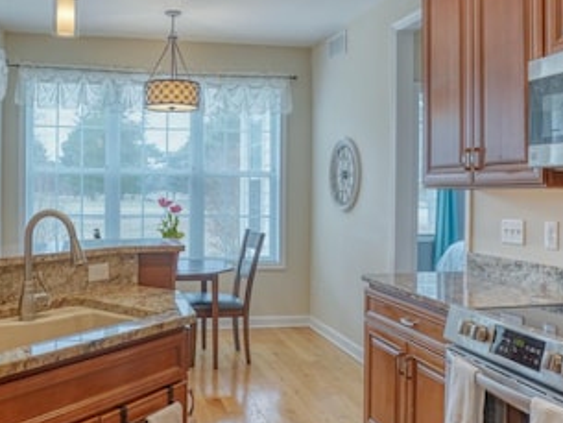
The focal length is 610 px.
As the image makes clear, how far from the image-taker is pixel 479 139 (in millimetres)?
2763

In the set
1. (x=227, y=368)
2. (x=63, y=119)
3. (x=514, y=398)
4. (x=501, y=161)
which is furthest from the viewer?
(x=63, y=119)

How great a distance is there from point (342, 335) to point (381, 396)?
226cm

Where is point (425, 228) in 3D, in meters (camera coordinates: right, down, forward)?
(1.45, 0.16, 6.47)

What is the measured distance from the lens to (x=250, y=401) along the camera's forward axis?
12.9 feet

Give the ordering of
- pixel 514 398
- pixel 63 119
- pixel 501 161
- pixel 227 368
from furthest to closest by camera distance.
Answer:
pixel 63 119, pixel 227 368, pixel 501 161, pixel 514 398

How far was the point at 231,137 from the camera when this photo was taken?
5.95 metres

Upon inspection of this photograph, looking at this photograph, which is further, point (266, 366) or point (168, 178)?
point (168, 178)

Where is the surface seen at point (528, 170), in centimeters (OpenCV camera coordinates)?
(96, -16, 249)

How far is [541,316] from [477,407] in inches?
15.1

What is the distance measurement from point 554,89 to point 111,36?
427 centimetres

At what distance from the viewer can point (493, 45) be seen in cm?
265

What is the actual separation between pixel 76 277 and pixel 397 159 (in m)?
2.67

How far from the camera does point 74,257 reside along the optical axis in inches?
75.2

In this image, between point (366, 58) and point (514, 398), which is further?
point (366, 58)

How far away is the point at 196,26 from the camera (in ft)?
17.2

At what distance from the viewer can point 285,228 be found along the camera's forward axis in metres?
6.06

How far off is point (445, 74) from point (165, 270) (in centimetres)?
161

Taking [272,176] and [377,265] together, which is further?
[272,176]

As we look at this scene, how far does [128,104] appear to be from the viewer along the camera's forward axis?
5573 mm

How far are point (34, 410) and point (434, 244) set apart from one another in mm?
5293

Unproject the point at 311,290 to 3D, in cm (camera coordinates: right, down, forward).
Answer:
(27, 77, 609)

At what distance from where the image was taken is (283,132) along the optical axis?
6.03 m
